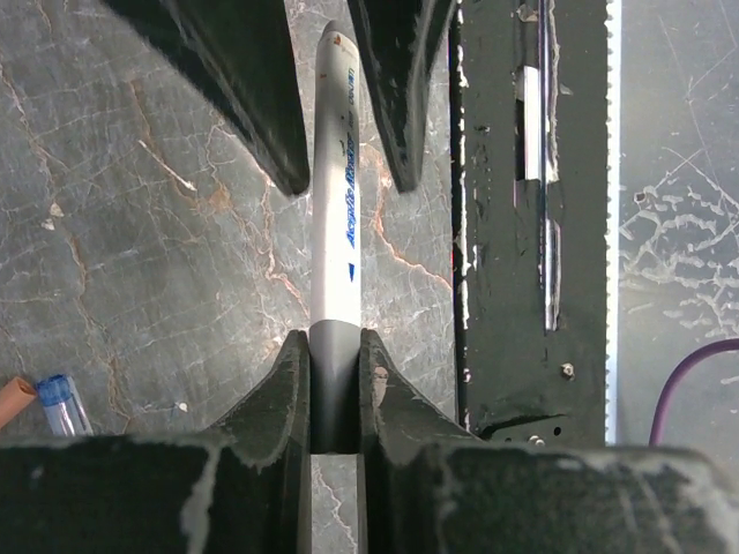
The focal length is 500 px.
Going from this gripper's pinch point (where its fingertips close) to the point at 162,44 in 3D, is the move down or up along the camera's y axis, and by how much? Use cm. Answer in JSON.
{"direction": "up", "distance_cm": 6.5}

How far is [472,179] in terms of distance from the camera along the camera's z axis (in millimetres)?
306

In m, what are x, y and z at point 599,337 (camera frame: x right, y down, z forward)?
(0.159, 0.042, 0.352)

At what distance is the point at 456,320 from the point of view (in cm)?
31.1

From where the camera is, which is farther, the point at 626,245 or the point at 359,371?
the point at 626,245

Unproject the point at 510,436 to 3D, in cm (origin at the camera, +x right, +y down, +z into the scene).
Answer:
(8.9, 10.1, 32.0)

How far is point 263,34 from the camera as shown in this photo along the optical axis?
0.113 meters

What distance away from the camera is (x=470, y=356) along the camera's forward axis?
12.32 inches

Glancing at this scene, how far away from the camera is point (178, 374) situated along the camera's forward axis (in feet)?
0.802

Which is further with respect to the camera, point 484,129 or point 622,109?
point 622,109

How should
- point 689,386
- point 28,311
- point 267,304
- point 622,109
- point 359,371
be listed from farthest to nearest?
point 689,386
point 622,109
point 267,304
point 28,311
point 359,371

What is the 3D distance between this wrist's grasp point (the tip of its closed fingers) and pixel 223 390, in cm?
13.0

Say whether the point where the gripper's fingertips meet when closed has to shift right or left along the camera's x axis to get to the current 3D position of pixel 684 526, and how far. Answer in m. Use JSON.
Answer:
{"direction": "right", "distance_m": 0.030}

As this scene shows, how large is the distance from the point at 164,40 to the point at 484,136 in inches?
9.47

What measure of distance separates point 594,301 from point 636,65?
0.539 ft

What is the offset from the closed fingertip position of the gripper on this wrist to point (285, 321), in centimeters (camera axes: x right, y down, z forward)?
(-3.5, 0.5, 11.6)

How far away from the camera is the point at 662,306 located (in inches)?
14.78

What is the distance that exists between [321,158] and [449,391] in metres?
0.214

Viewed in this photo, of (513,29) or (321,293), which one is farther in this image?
(513,29)

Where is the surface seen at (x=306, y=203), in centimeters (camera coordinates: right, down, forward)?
(-3.4, -3.9, 26.4)

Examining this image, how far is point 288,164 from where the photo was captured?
0.131 meters

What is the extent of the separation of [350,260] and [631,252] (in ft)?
0.985

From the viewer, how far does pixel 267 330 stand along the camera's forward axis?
10.29 inches

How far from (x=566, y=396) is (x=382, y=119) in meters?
0.291

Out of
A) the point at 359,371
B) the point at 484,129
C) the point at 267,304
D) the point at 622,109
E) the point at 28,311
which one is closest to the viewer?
the point at 359,371

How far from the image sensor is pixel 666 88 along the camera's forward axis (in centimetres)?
36.1

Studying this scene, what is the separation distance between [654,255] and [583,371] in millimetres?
100
